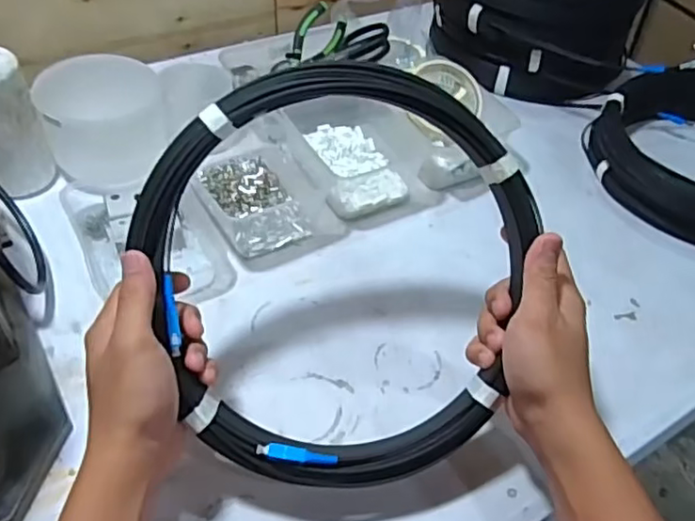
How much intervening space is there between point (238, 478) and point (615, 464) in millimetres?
265

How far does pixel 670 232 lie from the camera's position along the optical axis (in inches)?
25.70

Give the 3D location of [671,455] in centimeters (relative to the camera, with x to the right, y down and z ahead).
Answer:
(67.1, 40.4, 124.7)

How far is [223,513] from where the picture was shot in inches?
17.58

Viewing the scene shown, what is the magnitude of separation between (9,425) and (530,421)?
37.7cm

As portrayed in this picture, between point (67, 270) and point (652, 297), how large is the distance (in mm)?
564

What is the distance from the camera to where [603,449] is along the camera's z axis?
0.37 m

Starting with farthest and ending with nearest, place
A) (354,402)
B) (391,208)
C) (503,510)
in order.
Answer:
1. (391,208)
2. (354,402)
3. (503,510)

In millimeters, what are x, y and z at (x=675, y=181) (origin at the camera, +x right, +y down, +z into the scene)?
(337, -81, 620)

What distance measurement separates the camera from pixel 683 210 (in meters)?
0.63

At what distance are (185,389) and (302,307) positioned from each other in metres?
0.19

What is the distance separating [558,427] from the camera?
0.38 m

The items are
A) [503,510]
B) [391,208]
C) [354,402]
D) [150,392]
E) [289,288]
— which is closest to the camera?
[150,392]

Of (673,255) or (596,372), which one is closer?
(596,372)

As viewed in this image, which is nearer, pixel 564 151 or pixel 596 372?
pixel 596 372

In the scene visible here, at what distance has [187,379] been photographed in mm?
419

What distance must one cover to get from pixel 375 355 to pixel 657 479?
3.250ft

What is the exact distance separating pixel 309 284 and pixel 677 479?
3.372 ft

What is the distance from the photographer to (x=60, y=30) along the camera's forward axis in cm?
90.1

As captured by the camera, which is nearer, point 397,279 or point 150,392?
point 150,392

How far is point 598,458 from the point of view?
36.8cm

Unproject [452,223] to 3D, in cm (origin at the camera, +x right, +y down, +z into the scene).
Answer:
(11.5, -4.0, 66.7)

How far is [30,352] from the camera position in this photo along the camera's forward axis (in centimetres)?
52.4
